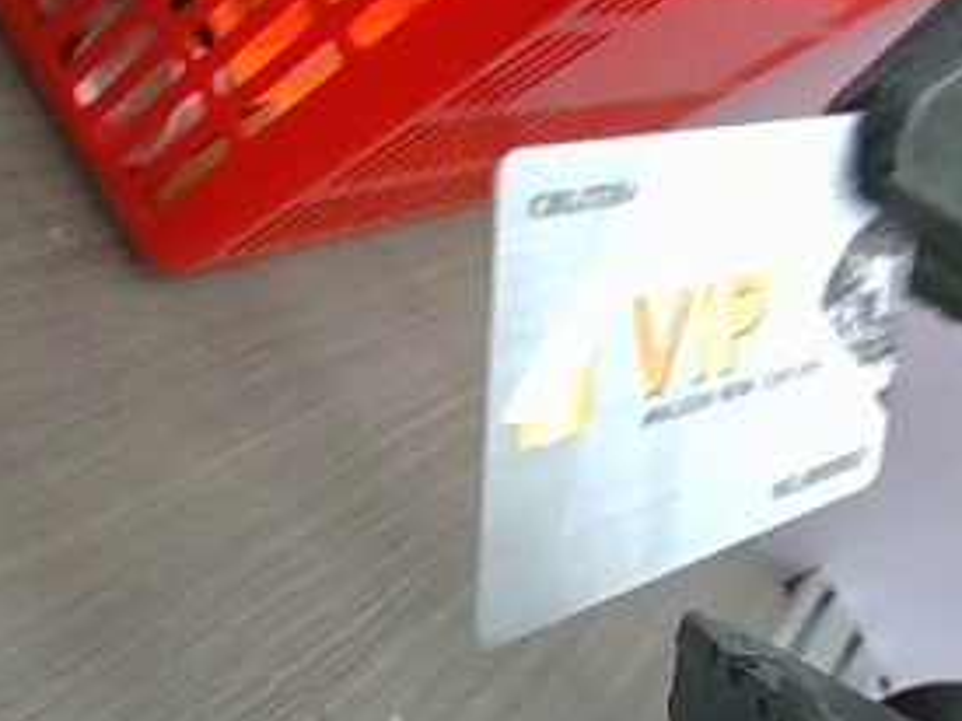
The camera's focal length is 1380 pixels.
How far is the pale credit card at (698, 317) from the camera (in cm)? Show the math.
True size ≈ 5.3 cm
Edge pixels: (688, 563), (707, 130)
Apparent size = √((707 − 688)² + (563 − 130)²) = 433 px
Distance = focal length × true size ÷ apparent size = 1380 × 5.3 ÷ 433 = 16.9 cm
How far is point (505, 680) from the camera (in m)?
0.507
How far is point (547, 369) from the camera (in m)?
0.146
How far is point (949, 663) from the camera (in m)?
0.766
